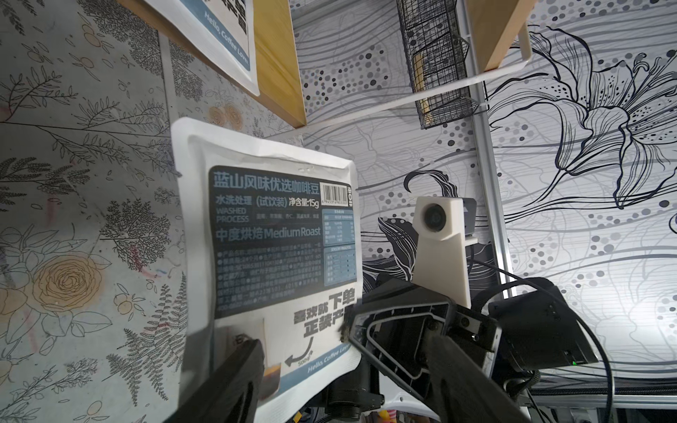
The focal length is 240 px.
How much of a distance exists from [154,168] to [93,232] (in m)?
0.082

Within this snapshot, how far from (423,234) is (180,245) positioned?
26.0cm

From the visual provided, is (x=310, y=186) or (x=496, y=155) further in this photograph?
(x=496, y=155)

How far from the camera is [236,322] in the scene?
89mm

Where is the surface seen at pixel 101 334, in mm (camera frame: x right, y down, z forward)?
(-194, 91, 191)

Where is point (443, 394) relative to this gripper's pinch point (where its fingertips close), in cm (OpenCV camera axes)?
(3.5, 0.8, -1.3)

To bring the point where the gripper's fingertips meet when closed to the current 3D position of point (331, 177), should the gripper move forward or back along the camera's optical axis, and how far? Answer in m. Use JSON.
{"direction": "forward", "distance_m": 0.035}

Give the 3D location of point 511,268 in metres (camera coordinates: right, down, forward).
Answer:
(0.418, 0.128, 0.590)

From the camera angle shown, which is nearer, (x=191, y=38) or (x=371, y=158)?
(x=191, y=38)

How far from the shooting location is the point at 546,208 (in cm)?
57.0

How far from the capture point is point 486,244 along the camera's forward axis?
595 millimetres

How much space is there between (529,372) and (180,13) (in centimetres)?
35.1

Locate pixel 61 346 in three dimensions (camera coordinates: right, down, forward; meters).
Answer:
(-0.200, 0.089, 0.169)

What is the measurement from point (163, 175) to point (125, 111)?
0.210ft

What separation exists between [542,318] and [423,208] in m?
0.130

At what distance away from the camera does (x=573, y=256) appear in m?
0.558

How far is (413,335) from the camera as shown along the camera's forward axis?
0.543 ft

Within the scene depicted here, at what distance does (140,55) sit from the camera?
0.841 feet

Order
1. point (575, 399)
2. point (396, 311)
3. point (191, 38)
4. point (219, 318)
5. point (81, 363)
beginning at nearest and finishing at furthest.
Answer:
point (219, 318) < point (191, 38) < point (396, 311) < point (81, 363) < point (575, 399)

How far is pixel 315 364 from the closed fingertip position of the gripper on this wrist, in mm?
34

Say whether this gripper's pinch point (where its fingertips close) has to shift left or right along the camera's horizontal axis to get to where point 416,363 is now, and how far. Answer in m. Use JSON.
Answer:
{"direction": "right", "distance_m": 0.050}

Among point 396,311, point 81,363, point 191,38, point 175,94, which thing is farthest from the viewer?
point 175,94

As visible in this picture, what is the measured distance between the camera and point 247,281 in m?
0.092

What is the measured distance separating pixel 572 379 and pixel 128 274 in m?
0.883

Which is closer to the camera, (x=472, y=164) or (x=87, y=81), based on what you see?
(x=87, y=81)

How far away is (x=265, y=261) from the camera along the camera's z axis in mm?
98

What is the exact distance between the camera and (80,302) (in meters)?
0.182
